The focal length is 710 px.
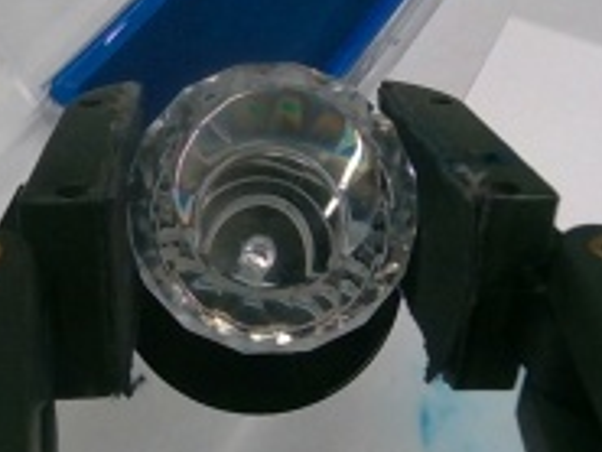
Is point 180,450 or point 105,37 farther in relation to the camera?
point 105,37

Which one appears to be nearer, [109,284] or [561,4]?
[109,284]

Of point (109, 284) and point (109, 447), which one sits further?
point (109, 447)

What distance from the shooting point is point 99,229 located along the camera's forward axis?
7.6 cm

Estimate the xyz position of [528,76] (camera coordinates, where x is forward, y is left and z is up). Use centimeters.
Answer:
(26.4, -8.2, 5.5)

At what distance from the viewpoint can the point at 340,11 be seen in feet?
0.842

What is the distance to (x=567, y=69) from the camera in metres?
0.267

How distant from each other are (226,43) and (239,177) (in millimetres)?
166

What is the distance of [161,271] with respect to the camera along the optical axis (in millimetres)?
86

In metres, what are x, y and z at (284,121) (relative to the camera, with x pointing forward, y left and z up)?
(0.092, 0.002, 0.014)

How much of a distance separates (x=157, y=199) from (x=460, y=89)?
7.59 inches

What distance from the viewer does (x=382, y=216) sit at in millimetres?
90

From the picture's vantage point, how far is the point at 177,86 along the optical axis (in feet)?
0.774

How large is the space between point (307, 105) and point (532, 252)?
3.2 cm

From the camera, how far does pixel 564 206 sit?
0.238 meters

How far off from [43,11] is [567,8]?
206 mm

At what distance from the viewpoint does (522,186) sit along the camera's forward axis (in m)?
0.082
